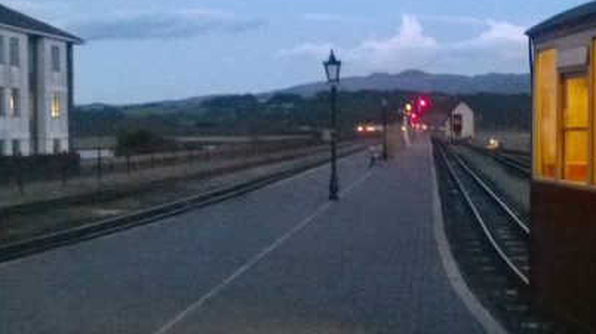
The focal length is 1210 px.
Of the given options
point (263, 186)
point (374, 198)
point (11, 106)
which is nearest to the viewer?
point (374, 198)

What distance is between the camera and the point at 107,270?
18.5 meters

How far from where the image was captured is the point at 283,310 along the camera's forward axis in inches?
551

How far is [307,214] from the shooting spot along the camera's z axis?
30.3 m

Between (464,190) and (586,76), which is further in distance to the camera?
(464,190)

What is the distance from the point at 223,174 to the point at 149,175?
4039 millimetres

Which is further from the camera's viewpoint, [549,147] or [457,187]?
[457,187]

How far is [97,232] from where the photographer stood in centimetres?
2552

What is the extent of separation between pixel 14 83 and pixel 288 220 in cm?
3741

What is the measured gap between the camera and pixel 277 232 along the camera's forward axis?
25.2 meters

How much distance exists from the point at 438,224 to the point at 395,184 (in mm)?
18009

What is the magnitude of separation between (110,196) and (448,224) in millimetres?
13574

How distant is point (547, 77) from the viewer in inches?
442

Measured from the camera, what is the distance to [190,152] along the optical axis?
64.3 meters

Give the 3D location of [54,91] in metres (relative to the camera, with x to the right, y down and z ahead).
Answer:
(-13.61, -4.23, 68.15)

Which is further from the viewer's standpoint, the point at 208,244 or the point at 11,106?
the point at 11,106

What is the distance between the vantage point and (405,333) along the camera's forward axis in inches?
487

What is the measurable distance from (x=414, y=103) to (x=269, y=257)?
1579 inches

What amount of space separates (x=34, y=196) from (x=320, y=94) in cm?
3738

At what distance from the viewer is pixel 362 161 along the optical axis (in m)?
70.8

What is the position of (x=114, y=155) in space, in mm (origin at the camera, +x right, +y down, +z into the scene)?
(-11443, -749, 76229)

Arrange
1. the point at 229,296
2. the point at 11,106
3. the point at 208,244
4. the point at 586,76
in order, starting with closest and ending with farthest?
the point at 586,76 < the point at 229,296 < the point at 208,244 < the point at 11,106

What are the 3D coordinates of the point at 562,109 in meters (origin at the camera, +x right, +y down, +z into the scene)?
(2.33, -0.51, 10.53)
